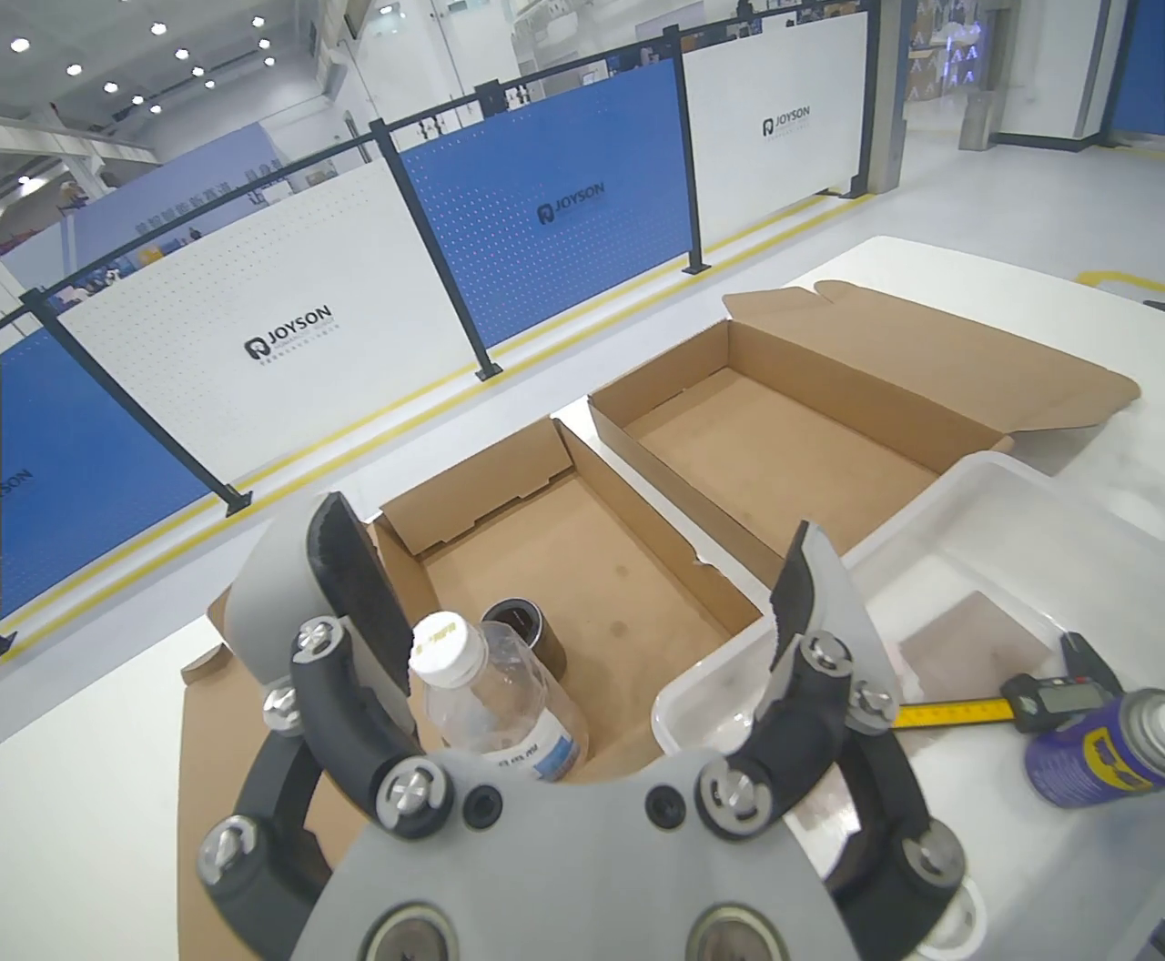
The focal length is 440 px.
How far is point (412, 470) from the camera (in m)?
2.046
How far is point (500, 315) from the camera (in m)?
2.369
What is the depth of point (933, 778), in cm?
25.1
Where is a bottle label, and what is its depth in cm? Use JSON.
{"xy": [548, 752], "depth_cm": 25.1}
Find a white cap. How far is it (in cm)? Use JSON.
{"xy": [450, 652], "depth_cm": 18.9}
